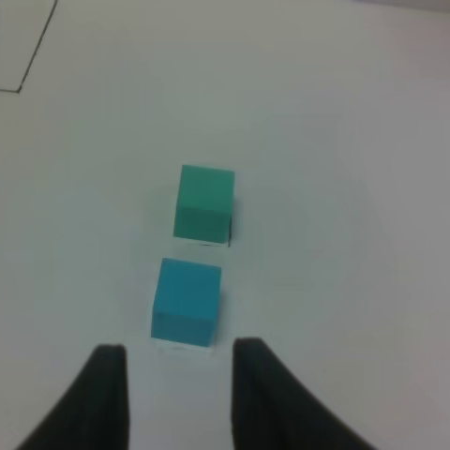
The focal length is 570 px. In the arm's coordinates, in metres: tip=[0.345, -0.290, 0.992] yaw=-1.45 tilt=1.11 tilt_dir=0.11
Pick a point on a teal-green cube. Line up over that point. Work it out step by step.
Teal-green cube: at (204, 202)
Going straight down, the gripper lands: below the picture
Error right in the picture ≈ 0.046 m
Error up in the picture ≈ 0.228 m
Picture right, in the arm's axes = (cos(yaw), sin(yaw)) = (cos(-1.45), sin(-1.45)) = (0.121, -0.993)
Picture up, in the arm's axes = (-sin(yaw), cos(yaw)) = (0.993, 0.121)
Move = error right · picture right + error up · picture up = 0.046 · (0.121, -0.993) + 0.228 · (0.993, 0.121) = (0.232, -0.018) m
New position = tip + move = (0.345, -0.290) + (0.232, -0.018) = (0.577, -0.308) m
Length of the move = √(0.232² + (-0.018)²) = 0.233 m
Lined up to begin with (within 0.02 m)? 0.233 ≥ 0.02, so no
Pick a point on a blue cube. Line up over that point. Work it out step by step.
Blue cube: at (186, 300)
Going straight down, the gripper lands: below the picture
Error right in the picture ≈ 0.028 m
Error up in the picture ≈ 0.147 m
Picture right, in the arm's axes = (cos(yaw), sin(yaw)) = (cos(-1.45), sin(-1.45)) = (0.121, -0.993)
Picture up, in the arm's axes = (-sin(yaw), cos(yaw)) = (0.993, 0.121)
Move = error right · picture right + error up · picture up = 0.028 · (0.121, -0.993) + 0.147 · (0.993, 0.121) = (0.149, -0.010) m
New position = tip + move = (0.345, -0.290) + (0.149, -0.010) = (0.494, -0.300) m
Length of the move = √(0.149² + (-0.010)²) = 0.149 m
Lined up to begin with (within 0.02 m)? 0.149 ≥ 0.02, so no
